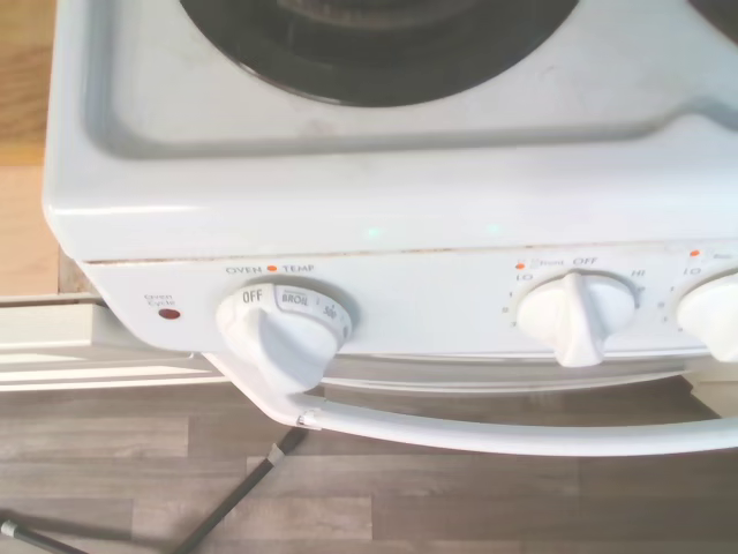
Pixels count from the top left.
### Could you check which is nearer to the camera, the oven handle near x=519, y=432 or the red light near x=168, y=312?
The red light

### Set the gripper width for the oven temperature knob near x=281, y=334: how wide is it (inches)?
About 1.5 in

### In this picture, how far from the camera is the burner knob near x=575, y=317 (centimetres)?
About 28.6 cm

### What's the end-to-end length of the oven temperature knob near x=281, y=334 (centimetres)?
About 5.5 cm

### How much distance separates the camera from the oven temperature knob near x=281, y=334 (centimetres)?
About 29.1 cm

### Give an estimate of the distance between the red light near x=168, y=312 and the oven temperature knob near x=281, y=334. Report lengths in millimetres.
About 62 mm

